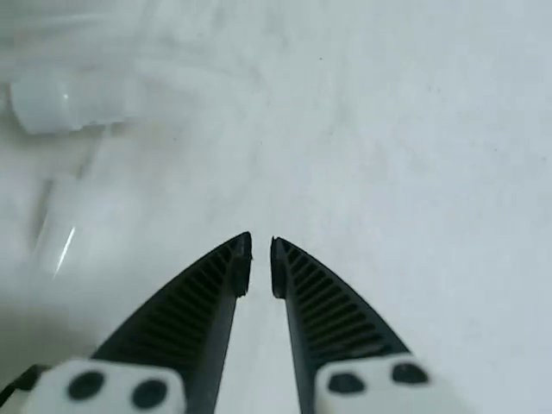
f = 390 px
What's the camera's distance to the point at <15, 183>? (in m) Format: JSON
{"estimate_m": 0.16}

Please estimate how far the point at <177, 129> lies from the point at <15, 183>. (in m) Format: JSON
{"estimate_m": 0.07}

What is the distance between the camera and the point at <177, 129>? (in m) Format: JSON
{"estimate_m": 0.17}

Report the depth value at the point at <318, 231>. (in m) Format: JSON
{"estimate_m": 0.19}

Is distance camera to the point at <88, 69> smaller than 0.07 m? Format: JSON
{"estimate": false}

What's the range from the camera to the point at <116, 285>? (in m) Format: JSON
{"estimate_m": 0.18}

Length of the straight line joining the point at <318, 231> and the point at <116, 285>? (in m) Format: JSON
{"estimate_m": 0.10}

Checking: how far is the point at <20, 310> from my camera right now? (in m) Format: JSON
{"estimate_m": 0.17}

